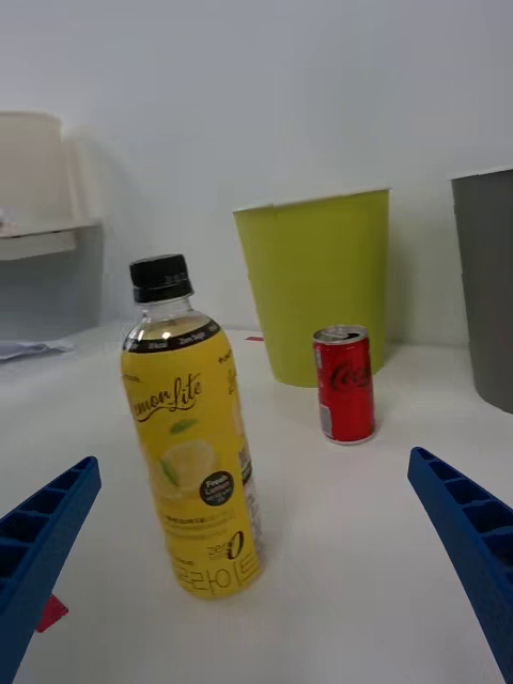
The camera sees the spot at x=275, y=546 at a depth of 29.3 centimetres.
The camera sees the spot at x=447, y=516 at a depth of 12.3 centimetres.
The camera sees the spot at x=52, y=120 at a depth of 95.4 centimetres.
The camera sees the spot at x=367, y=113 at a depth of 56.4 centimetres.
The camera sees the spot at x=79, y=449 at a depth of 47.1 centimetres.
